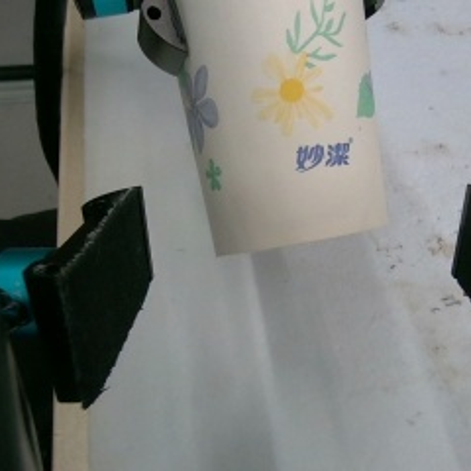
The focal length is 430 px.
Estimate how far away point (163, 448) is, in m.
0.157
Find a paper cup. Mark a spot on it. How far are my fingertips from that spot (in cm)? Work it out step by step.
Where the fingertips would meet: pixel (302, 259), depth ≈ 11.2 cm
Paper cup: pixel (285, 126), depth ≈ 10.6 cm
Forward = object depth - fingertip depth = 10.6 - 11.2 = -0.6 cm
Right of the fingertips ≈ -0.5 cm
Down from the fingertips ≈ -3.3 cm
Distance = sqrt(forward^2 + right^2 + down^2) = sqrt((-0.6)^2 + (-0.5)^2 + (-3.3)^2) = 3.4 cm
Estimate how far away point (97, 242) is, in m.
0.081
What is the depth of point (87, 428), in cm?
16.0
